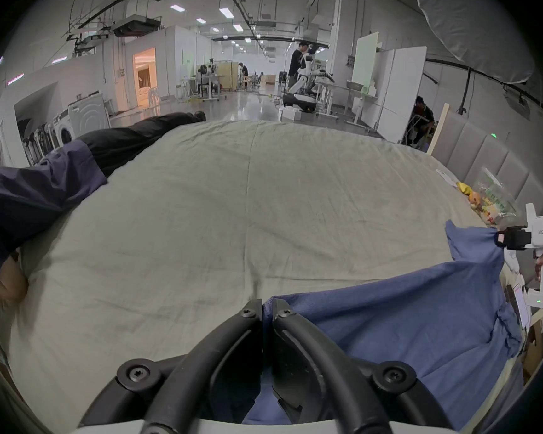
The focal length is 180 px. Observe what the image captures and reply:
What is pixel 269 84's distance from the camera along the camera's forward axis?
17.007 feet

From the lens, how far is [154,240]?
0.790ft

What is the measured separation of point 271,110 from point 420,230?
3730 mm

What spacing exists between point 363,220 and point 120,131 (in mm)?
777

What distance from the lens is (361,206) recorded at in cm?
34.3

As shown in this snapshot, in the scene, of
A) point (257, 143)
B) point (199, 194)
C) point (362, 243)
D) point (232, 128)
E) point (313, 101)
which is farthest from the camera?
point (313, 101)

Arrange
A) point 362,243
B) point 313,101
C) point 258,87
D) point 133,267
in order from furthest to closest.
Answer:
point 258,87 > point 313,101 > point 362,243 > point 133,267

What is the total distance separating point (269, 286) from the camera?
21.0 centimetres

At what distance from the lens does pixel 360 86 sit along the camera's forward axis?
8.535 feet

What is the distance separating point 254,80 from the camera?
16.940 feet

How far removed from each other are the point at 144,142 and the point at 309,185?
0.601 metres

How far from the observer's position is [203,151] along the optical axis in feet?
1.583

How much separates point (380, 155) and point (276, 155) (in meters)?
0.447

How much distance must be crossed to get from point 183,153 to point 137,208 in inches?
9.92

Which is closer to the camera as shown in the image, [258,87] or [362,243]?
[362,243]

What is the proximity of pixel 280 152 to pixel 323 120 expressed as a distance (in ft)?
10.428

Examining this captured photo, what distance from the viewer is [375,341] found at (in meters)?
0.146

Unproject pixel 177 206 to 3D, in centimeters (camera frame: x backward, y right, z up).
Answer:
(-30.1, -17.1, 2.0)

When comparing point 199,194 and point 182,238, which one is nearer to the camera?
point 182,238

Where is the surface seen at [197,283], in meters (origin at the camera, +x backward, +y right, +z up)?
(-0.202, -0.092, -0.083)

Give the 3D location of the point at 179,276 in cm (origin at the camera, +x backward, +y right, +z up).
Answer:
(-20.5, -11.9, -7.7)

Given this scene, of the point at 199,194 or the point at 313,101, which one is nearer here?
the point at 199,194

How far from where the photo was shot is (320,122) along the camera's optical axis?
2841 millimetres
